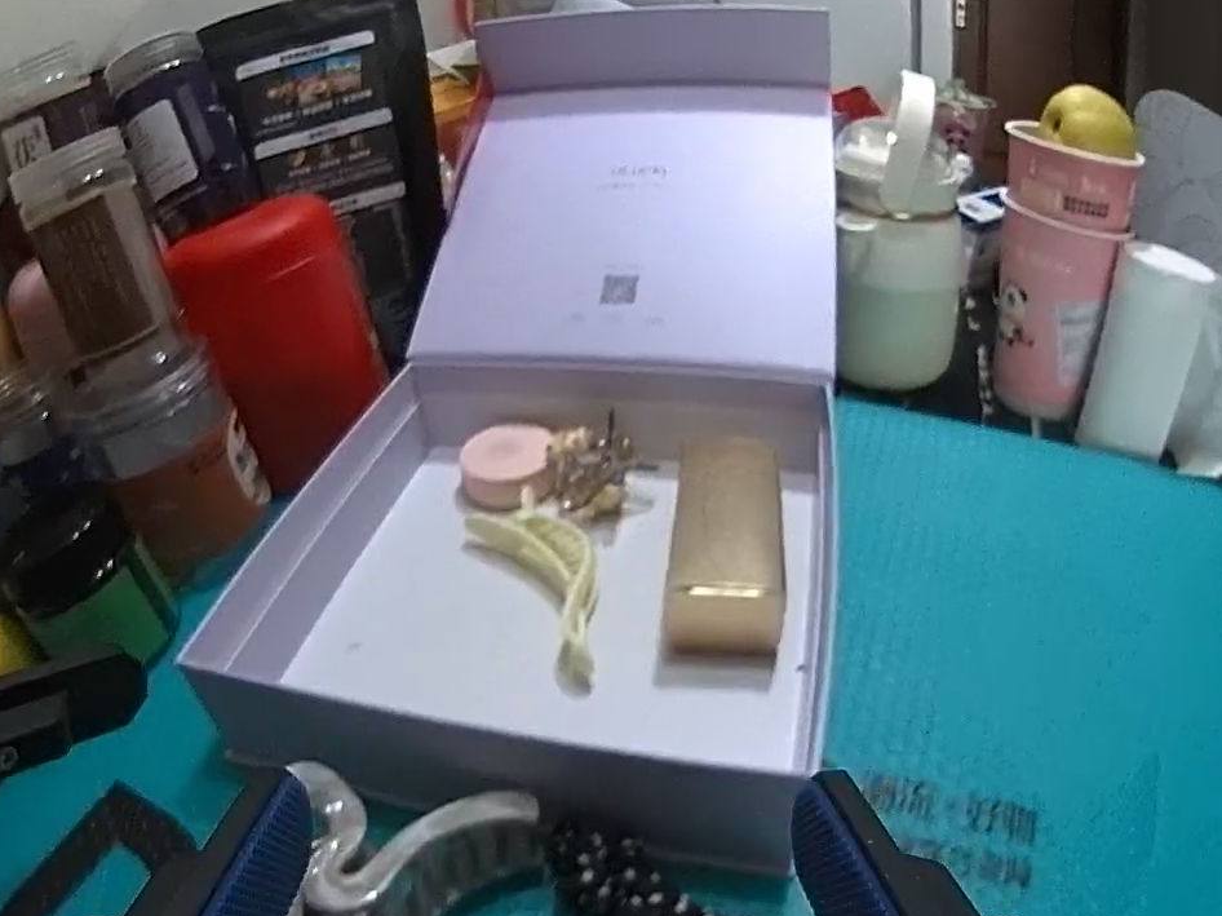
Where should a highlight box go to cover the red canister, left or right?
left

Assuming grippers parked at each side edge of the image and the closer one picks things up, will the left gripper pick up the paper roll?
no

If the paper roll and the red canister were packed in a box in reverse order from how the photo shows them, which side would the red canister be on, left or right?
right

To crop this photo so the pink round compact stays in but the pear is cut off, which side should I trim from, left or right?
right

When handing tools across in bottom-to-top image order, which of the gold hair clip or the pear passes over first?
the gold hair clip

A curtain is raised over the photo from its bottom edge. Which of the pink round compact or the white bottle @ (893, 290) gets covered first?
the pink round compact

